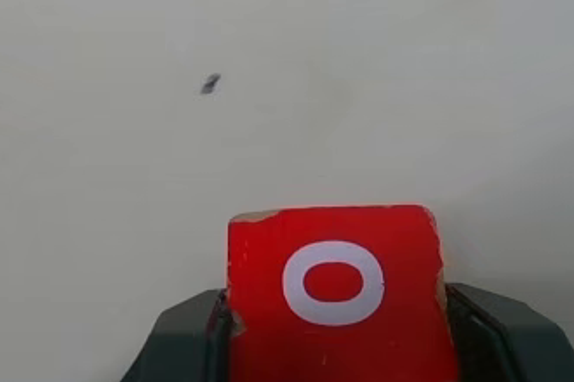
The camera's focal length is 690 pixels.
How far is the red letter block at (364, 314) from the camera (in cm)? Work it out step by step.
Real size ≈ 2.8 cm
Edge pixels: (235, 318), (444, 312)
Size in pixels = √((444 - 235)² + (318 - 312)²) = 209 px
Distance = focal length × real size / size in pixels = 690 × 2.8 / 209 = 9.2 cm
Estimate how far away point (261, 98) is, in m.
0.129
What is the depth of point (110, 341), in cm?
10.7
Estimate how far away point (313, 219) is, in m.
0.100
